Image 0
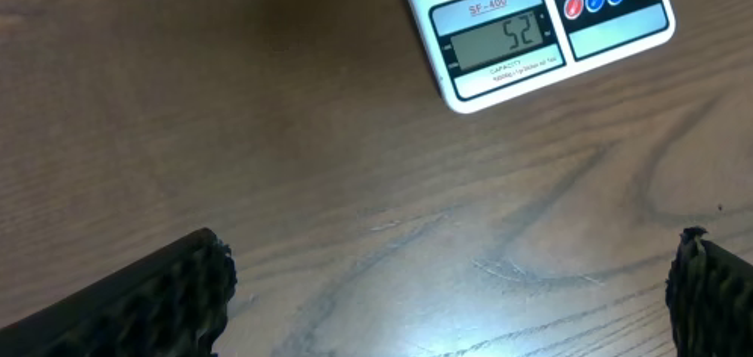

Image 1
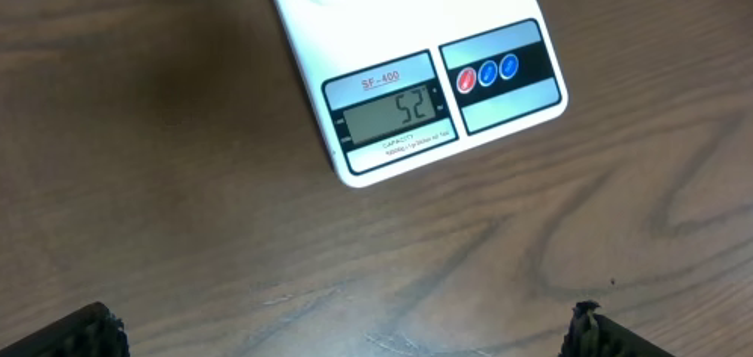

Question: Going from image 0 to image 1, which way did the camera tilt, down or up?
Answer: Up.

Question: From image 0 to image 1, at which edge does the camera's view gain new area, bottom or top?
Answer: Top.

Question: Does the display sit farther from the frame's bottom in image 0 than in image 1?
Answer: Yes.

